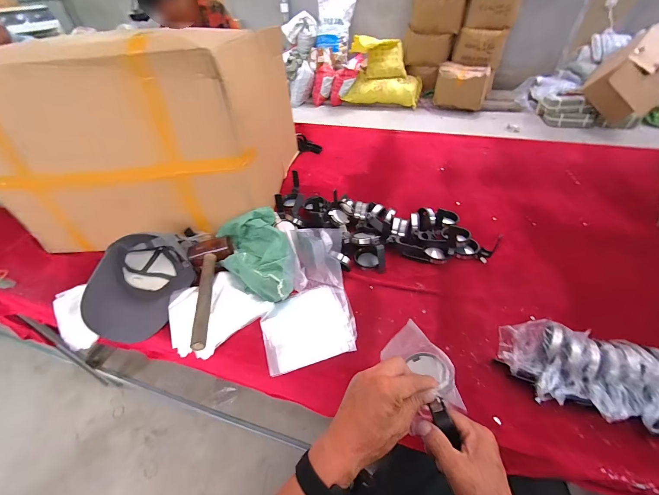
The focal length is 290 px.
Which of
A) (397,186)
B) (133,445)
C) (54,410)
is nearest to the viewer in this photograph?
(397,186)

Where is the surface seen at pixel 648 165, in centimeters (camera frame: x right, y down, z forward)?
(95.4, -24.5, 86.5)

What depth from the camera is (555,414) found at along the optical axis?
0.463 m

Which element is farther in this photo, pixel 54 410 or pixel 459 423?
pixel 54 410

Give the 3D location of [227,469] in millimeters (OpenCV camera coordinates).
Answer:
(-349, 759, 991)

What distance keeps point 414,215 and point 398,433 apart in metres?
0.532

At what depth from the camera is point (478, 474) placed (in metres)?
0.322

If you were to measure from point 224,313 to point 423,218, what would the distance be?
1.816ft

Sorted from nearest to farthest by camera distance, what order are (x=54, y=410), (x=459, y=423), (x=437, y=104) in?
(x=459, y=423)
(x=54, y=410)
(x=437, y=104)

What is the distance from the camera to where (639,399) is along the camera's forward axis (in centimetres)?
44.8

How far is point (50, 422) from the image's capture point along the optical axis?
3.934 ft

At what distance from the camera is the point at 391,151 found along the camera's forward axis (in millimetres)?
1170

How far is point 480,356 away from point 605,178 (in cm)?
79.7

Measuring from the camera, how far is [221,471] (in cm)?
99.1

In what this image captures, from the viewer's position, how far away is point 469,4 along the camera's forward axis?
2.082 meters

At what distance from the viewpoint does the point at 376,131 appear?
1.361m

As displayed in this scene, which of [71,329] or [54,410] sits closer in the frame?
[71,329]

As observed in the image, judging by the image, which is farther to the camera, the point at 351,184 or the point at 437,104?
the point at 437,104

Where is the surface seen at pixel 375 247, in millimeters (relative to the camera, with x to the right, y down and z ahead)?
(112, -1, 700)

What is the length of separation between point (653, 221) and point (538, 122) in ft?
5.448

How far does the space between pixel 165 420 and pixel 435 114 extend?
2.693 meters

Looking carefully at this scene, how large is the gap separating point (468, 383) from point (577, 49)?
2424 millimetres

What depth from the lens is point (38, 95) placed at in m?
0.539
